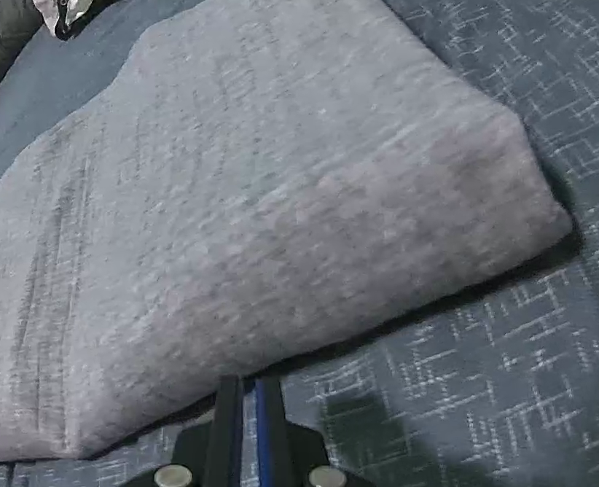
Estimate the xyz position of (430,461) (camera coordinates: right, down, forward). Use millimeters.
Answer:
(41, 65, 120)

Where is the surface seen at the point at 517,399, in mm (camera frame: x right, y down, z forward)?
(64, 44, 114)

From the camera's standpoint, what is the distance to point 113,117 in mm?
269

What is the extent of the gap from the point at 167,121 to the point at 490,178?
167 millimetres

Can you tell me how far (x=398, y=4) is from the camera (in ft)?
0.731

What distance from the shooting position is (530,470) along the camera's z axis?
0.101 m

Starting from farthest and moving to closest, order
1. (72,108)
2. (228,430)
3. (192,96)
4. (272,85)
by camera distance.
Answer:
1. (72,108)
2. (192,96)
3. (272,85)
4. (228,430)

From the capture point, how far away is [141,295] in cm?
16.2

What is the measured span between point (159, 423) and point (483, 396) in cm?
14.4

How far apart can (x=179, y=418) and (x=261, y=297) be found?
85 millimetres

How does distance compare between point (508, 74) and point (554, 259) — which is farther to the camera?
point (508, 74)

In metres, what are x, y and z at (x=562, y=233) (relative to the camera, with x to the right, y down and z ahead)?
(0.079, -0.004, 0.117)

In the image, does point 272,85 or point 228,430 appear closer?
point 228,430

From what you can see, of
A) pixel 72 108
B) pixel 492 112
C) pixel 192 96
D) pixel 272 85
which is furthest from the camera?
pixel 72 108

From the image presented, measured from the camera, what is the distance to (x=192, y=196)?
172 millimetres

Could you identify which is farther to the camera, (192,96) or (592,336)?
(192,96)

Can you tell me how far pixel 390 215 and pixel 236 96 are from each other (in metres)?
0.106

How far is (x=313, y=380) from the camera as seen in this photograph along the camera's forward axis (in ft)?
0.521

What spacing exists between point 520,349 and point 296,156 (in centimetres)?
9.5

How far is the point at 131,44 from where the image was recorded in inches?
16.66

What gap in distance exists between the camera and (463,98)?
12.2cm

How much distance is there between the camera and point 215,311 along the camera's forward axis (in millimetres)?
147

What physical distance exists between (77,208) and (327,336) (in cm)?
18.0
